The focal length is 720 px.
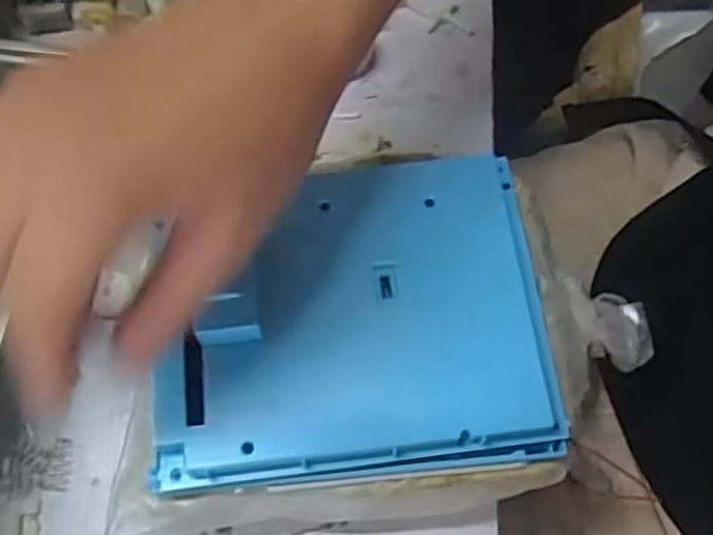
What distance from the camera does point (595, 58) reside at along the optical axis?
0.753m

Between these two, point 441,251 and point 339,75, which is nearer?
point 339,75

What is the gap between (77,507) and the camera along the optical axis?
31.9cm

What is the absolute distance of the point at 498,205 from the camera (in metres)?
0.319

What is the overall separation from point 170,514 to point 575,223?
272mm

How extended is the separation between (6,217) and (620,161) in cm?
37.6

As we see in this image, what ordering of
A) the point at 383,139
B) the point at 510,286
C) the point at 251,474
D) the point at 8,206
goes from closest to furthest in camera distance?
the point at 8,206 < the point at 251,474 < the point at 510,286 < the point at 383,139

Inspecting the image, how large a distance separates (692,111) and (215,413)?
0.450 m

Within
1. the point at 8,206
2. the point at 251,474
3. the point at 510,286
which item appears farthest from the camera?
the point at 510,286

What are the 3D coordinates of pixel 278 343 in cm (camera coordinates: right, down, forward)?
(-3.1, 3.0, 28.5)

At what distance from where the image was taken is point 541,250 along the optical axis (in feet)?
1.094

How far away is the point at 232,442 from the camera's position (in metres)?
0.270

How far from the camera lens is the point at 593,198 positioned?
1.436 feet

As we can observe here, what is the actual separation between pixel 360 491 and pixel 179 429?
0.245 feet

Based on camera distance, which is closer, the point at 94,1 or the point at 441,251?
the point at 441,251

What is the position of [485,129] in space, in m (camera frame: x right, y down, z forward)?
(0.070, -0.075, 0.390)

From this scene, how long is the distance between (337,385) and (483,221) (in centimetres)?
9.7

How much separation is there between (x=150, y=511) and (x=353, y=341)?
0.104 metres

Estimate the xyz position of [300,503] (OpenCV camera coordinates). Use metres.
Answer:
(-0.022, 0.094, 0.289)

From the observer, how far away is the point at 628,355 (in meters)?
0.323

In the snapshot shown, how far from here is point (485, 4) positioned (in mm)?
424

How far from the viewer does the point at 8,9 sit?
1.308 feet
